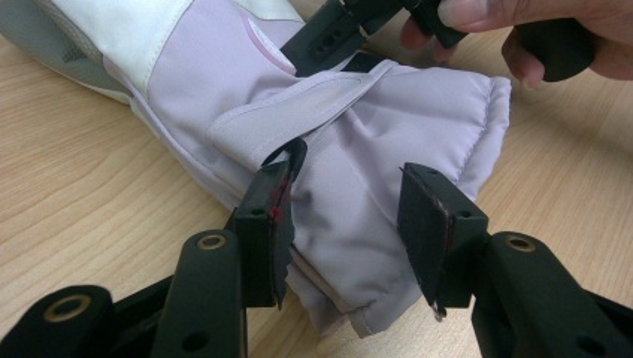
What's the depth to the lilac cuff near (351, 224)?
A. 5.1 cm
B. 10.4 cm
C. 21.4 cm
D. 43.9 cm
B
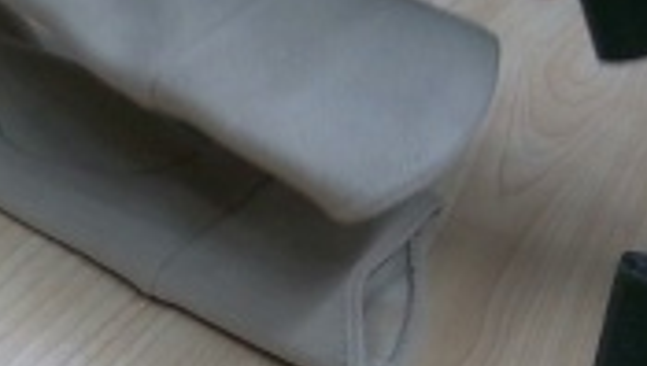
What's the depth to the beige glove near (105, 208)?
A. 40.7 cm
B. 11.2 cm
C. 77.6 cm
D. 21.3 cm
D
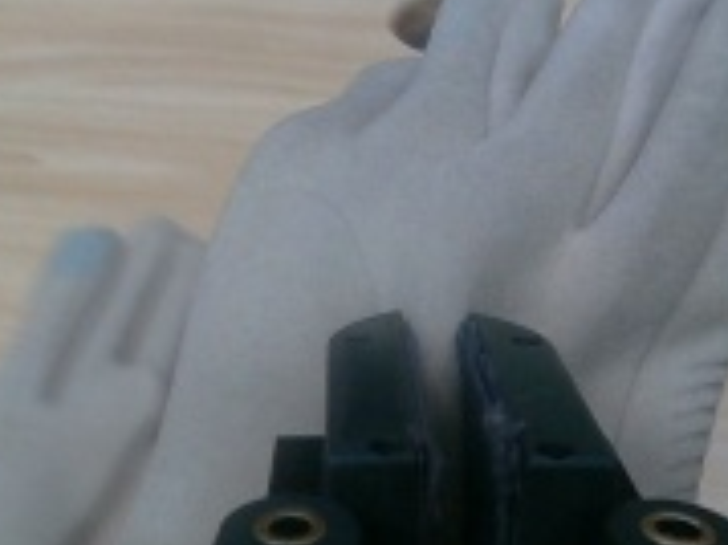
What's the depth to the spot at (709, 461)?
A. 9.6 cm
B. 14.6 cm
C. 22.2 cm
C
